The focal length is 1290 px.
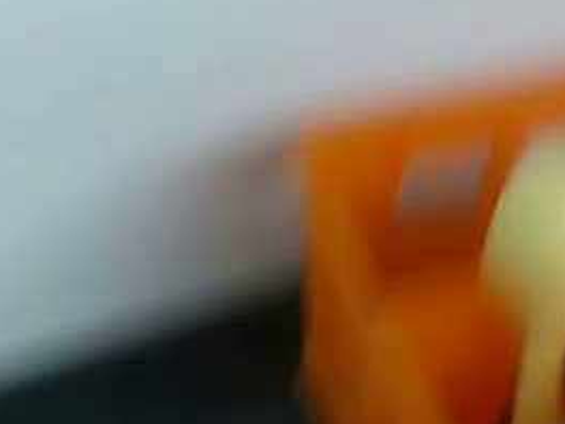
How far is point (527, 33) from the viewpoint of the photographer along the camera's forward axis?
1.609 ft

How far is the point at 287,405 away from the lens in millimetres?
472

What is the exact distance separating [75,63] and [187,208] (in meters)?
0.083

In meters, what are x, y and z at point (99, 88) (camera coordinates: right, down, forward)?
(-0.060, -0.041, 0.427)

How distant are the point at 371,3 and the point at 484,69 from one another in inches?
2.66

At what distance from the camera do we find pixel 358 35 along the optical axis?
17.96 inches

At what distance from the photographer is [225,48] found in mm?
436

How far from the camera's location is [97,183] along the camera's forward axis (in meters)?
0.452

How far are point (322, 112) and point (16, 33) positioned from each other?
0.404 ft

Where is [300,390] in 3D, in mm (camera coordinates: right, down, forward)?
(7, 66, 477)

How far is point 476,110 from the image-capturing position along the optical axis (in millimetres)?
447

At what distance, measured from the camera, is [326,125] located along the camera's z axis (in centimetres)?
43.5

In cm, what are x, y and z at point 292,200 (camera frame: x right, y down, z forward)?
(0.4, -0.5, 49.5)

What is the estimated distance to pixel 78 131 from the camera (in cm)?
43.4

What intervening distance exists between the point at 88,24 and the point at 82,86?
2.4 centimetres

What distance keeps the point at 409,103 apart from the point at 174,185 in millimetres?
90

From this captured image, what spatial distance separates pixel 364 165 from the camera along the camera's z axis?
443mm

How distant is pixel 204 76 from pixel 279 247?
9.4 centimetres
